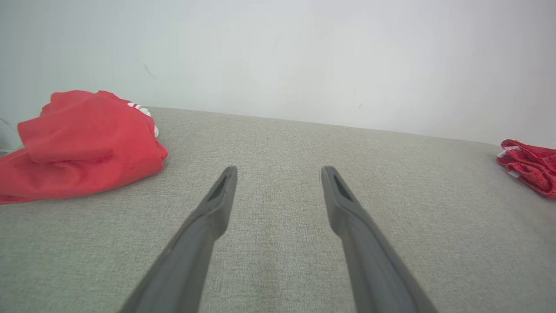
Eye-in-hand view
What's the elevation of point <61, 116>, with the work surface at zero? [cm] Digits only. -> 6.0
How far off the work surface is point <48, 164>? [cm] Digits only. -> 2.6
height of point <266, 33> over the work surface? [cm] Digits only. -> 10.2
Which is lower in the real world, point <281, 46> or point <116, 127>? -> point <116, 127>
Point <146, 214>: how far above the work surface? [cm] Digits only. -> 0.0
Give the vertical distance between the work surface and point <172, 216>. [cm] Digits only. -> 0.0
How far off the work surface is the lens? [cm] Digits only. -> 17.8
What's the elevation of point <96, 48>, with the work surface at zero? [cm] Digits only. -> 2.6
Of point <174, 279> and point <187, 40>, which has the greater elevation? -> point <174, 279>
